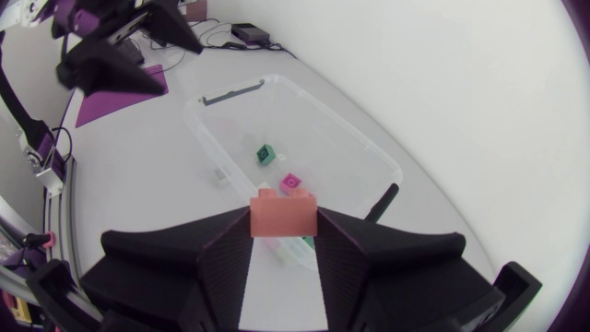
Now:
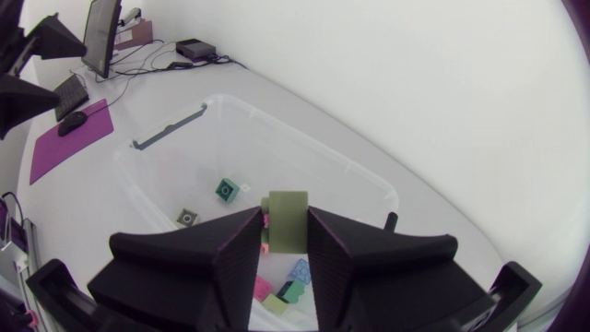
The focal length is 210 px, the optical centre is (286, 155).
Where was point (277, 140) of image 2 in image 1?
[315, 118]
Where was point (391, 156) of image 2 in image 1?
[413, 159]
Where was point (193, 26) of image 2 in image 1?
[248, 9]
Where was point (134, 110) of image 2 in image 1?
[189, 78]
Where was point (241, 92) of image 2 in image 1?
[289, 79]
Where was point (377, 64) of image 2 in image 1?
[412, 72]
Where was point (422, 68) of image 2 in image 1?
[451, 83]
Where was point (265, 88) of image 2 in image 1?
[311, 79]
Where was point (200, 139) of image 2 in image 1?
[253, 108]
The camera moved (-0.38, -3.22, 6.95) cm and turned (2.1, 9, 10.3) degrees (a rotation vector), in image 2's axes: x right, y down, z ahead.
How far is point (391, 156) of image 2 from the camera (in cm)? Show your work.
Same point in image 1: (413, 159)
Lens distortion: too large to triangulate
Depth by eye ≈ 55.7 cm
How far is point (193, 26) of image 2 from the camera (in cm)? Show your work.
Same point in image 1: (248, 9)
Lens distortion: too large to triangulate
Depth by eye ≈ 96.0 cm
